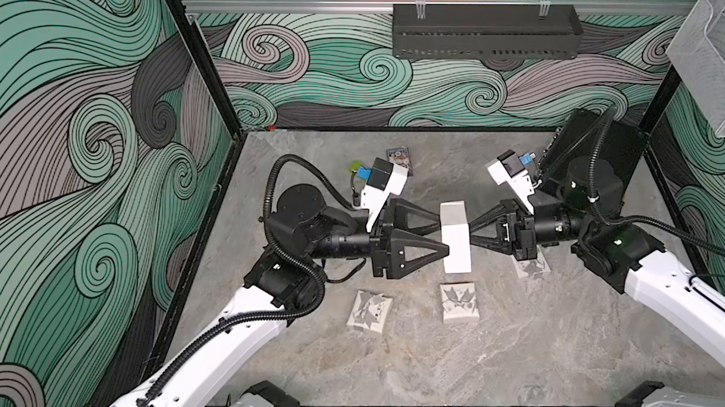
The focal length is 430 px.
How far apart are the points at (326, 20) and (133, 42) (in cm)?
40.2
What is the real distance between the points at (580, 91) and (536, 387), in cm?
75.8
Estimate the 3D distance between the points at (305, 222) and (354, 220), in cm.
9.1
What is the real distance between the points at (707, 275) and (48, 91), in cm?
133.0
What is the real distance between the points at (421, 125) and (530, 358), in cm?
69.3
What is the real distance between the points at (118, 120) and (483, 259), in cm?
78.6
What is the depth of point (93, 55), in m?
0.740
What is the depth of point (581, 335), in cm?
86.7
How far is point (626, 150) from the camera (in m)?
1.237
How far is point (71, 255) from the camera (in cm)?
70.1
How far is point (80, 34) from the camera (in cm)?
71.1
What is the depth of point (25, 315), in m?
0.615
